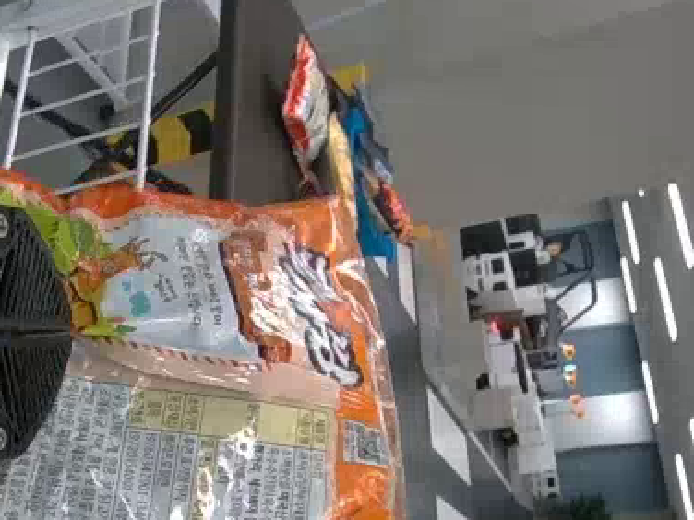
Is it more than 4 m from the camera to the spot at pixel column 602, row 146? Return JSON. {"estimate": false}
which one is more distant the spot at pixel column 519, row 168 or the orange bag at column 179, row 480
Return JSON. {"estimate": "spot at pixel column 519, row 168"}
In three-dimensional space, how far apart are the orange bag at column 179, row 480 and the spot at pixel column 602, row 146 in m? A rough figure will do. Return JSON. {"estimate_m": 2.2}
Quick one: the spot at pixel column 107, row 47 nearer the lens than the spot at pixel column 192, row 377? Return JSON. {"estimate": false}
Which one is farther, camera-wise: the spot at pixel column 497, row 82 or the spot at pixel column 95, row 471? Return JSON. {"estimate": "spot at pixel column 497, row 82"}
